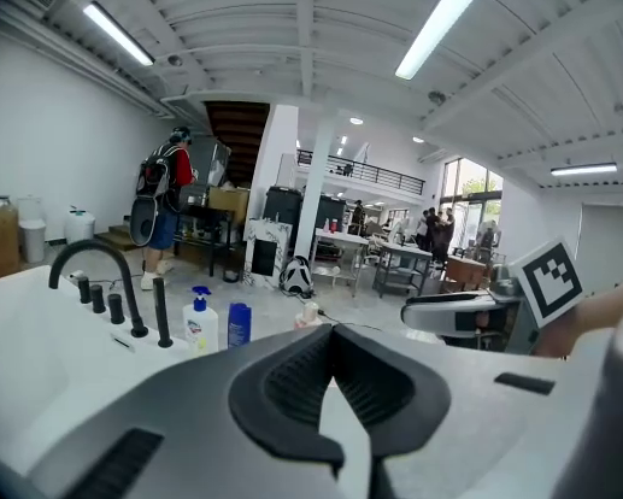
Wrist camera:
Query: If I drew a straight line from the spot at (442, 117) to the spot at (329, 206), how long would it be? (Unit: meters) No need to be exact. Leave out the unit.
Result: 2.1
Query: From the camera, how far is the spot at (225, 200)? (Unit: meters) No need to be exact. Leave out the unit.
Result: 2.5
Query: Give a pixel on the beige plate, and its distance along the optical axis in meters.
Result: Not visible
